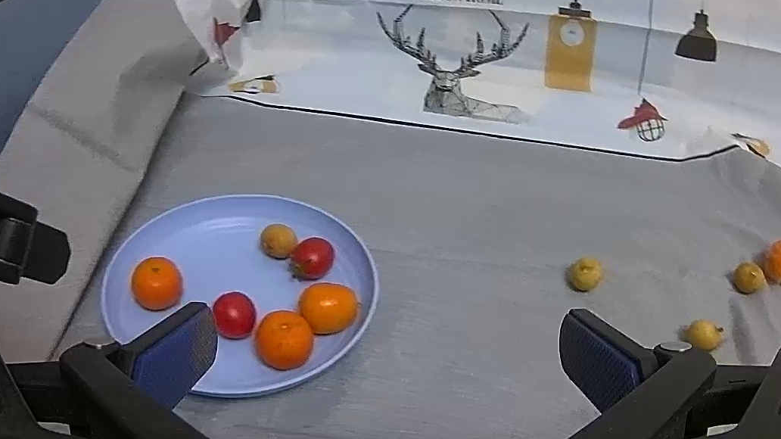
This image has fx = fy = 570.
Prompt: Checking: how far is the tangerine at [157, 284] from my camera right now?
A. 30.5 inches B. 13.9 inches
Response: B

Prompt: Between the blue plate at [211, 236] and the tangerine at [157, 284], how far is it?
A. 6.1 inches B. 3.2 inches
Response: B

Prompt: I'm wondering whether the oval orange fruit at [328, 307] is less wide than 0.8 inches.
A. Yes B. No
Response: B

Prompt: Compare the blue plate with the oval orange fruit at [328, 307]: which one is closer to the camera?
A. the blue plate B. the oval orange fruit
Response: B

